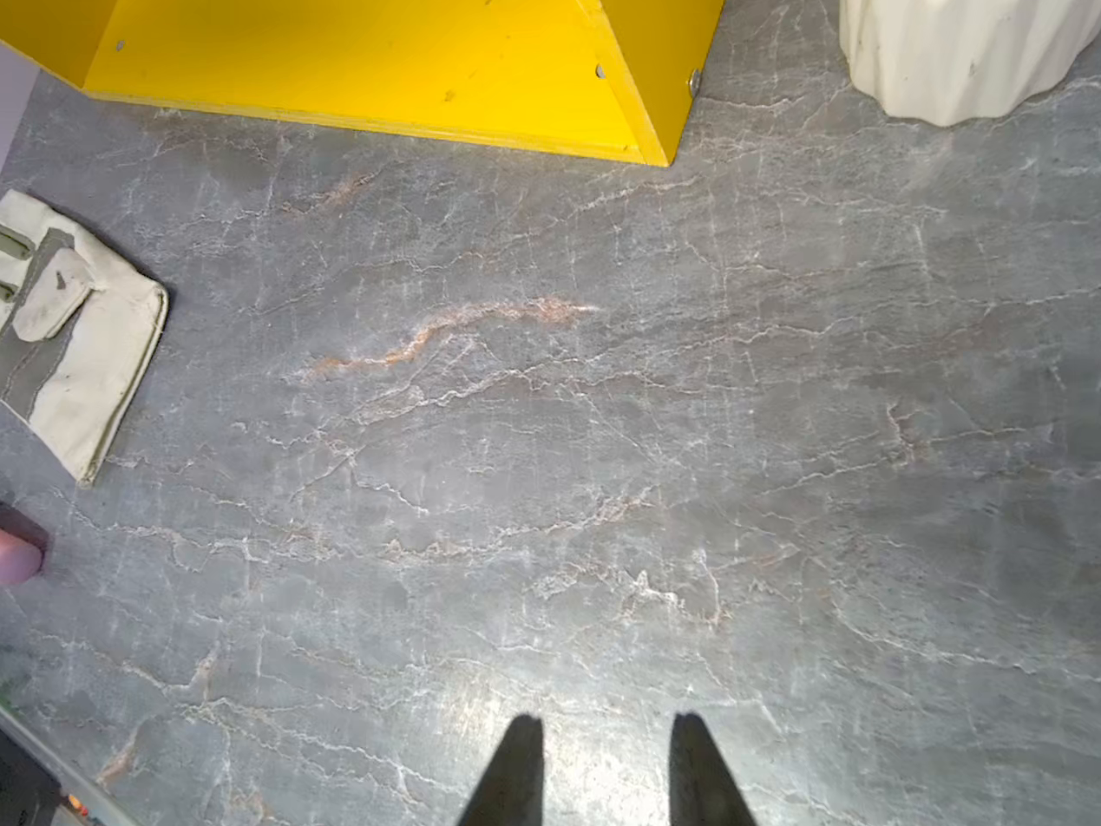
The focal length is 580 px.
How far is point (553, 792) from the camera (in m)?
0.233
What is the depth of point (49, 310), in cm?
40.6
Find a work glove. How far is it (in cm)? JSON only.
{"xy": [60, 317], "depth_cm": 40.5}
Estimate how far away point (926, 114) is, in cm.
22.4
